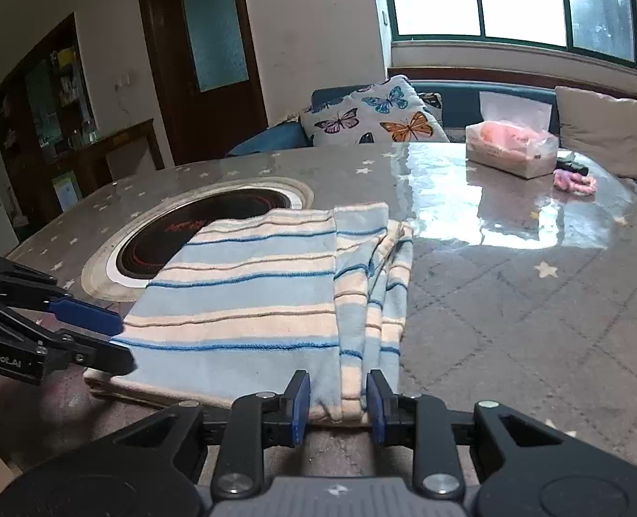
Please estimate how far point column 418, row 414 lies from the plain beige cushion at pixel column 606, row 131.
About 201.1 cm apart.
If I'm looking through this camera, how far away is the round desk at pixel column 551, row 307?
20.3 cm, roughly.
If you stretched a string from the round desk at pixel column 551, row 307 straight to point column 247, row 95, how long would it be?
They're about 250.5 cm apart.
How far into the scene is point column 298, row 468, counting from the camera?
About 14.4 cm from the camera.
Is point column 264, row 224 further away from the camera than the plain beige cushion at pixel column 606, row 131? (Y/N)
N
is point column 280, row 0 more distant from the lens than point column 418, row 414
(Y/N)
Y
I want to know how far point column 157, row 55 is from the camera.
Looks like 210.8 cm.
